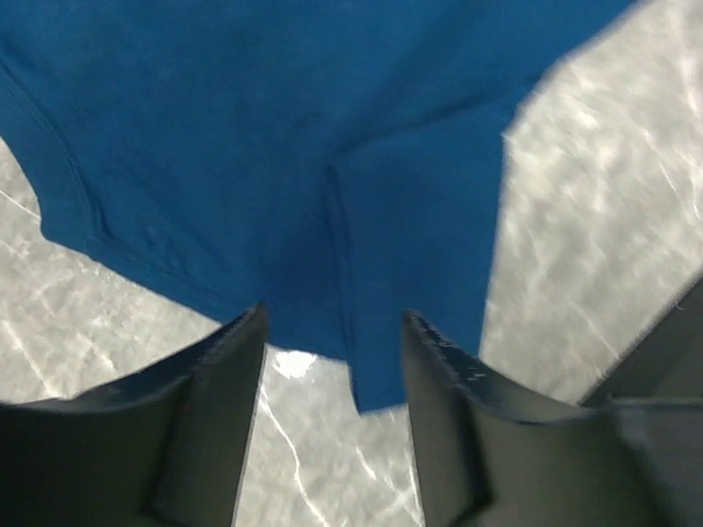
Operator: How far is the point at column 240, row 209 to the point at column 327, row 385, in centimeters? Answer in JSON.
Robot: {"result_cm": 12.0}
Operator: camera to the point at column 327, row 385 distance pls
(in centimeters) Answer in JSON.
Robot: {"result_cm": 26.9}
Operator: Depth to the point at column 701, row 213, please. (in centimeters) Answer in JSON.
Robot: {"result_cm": 28.7}
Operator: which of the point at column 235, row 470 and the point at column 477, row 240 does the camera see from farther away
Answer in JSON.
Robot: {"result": "point at column 477, row 240"}
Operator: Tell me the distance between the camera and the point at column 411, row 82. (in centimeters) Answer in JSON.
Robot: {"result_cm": 24.2}
